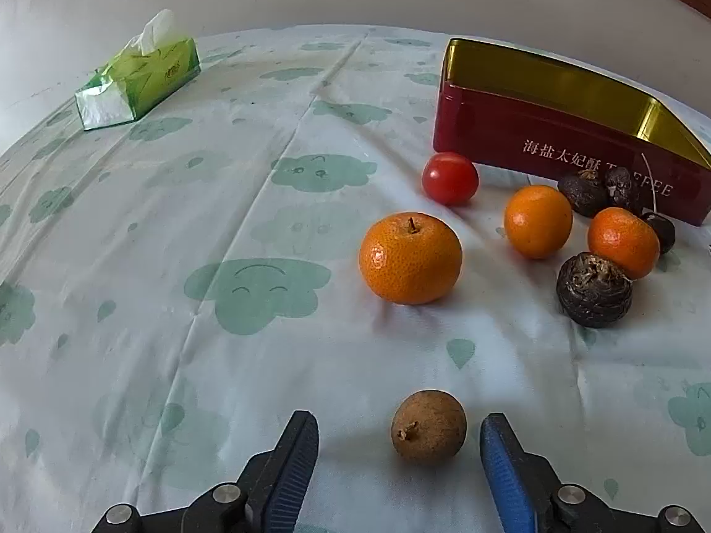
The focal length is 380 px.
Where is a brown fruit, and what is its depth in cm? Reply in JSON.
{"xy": [428, 422], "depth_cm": 11.2}
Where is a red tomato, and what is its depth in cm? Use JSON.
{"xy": [449, 175], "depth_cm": 19.0}
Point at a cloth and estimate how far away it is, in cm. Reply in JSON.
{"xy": [78, 372], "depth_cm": 13.0}
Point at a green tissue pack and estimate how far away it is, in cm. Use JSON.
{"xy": [160, 60], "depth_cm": 27.8}
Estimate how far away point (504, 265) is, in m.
0.18
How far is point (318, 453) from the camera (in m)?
0.12
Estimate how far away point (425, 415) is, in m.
0.11
